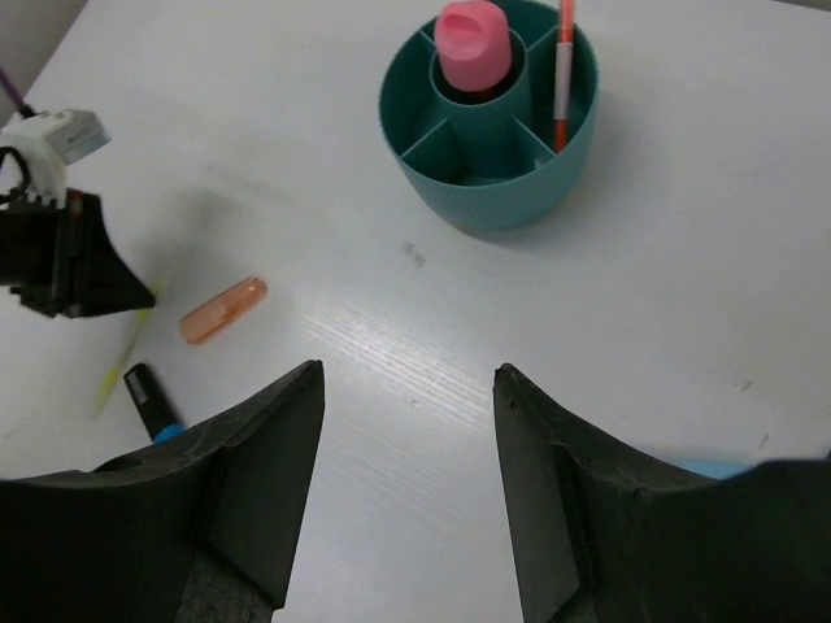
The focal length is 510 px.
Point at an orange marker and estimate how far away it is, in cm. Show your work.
Position in the image: (238, 299)
Edge pixels: (183, 336), (264, 282)
Size in the image = sqrt((264 - 183)^2 + (336 - 282)^2) = 97 px
Real size: about 8.7 cm
Distance = focal length * real size / size in the image = 510 * 8.7 / 97 = 45.7 cm
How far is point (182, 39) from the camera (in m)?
0.56
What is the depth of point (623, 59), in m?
0.42
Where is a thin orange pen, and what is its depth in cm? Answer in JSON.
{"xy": [558, 87], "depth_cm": 34.1}
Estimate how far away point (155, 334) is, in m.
0.47
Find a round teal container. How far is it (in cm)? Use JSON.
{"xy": [481, 162], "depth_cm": 37.5}
